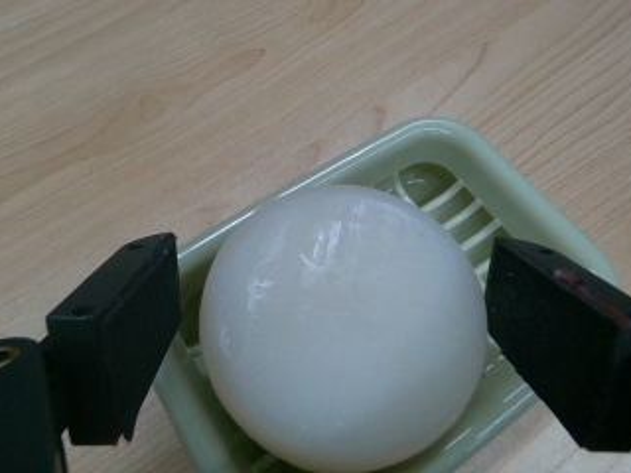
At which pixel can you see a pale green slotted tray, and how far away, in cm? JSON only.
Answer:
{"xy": [503, 202], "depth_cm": 13.7}

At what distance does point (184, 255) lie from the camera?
11.6 cm

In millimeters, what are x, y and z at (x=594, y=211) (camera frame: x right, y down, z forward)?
(106, -9, 168)

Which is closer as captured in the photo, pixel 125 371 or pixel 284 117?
pixel 125 371

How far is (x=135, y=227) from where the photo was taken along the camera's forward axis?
0.507ft

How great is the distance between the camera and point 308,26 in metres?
0.203

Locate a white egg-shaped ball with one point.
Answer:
(344, 326)

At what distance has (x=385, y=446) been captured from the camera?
0.280 feet

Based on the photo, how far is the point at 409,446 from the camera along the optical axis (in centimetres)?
8.7

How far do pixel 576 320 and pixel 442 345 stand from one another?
0.022m

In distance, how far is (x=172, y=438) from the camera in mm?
127

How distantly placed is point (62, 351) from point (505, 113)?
0.186 metres

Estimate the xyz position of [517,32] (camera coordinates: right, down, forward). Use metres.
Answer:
(0.096, -0.097, 0.208)

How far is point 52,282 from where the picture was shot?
0.473ft

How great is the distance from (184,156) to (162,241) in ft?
0.290

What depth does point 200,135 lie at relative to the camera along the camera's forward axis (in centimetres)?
17.4

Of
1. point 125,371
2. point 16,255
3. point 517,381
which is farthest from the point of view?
point 16,255

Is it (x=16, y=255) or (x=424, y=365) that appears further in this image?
(x=16, y=255)

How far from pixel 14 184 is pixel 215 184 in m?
0.079
